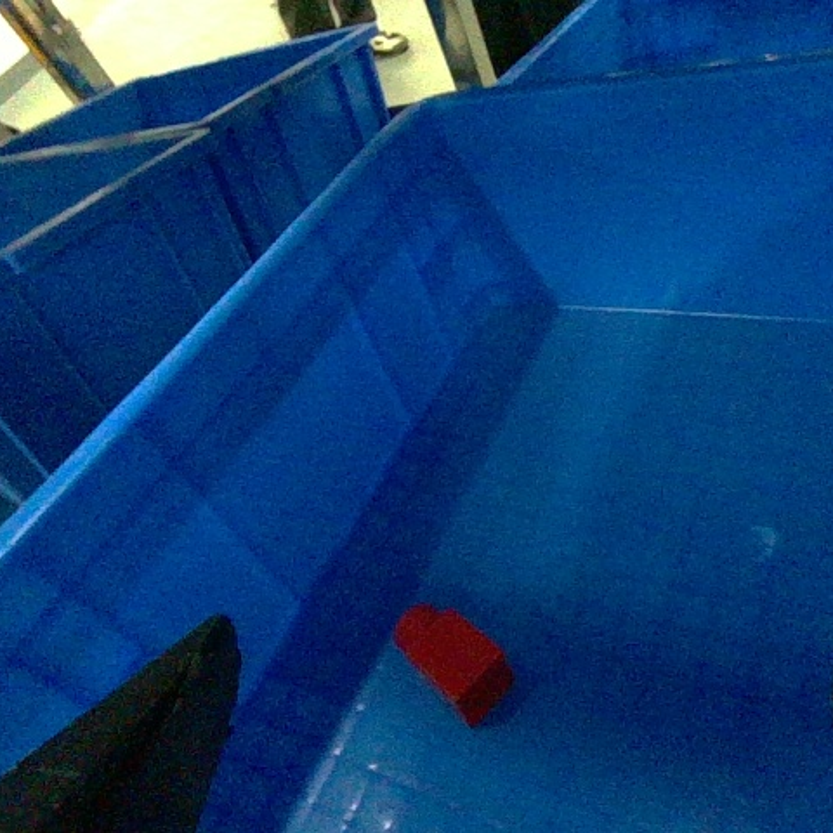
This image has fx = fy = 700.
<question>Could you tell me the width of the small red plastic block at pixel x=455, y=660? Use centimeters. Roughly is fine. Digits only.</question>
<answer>3</answer>
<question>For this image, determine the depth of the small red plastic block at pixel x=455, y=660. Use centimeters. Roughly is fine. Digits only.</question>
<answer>33</answer>
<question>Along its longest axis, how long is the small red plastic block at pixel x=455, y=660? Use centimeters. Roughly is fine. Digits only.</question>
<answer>6</answer>
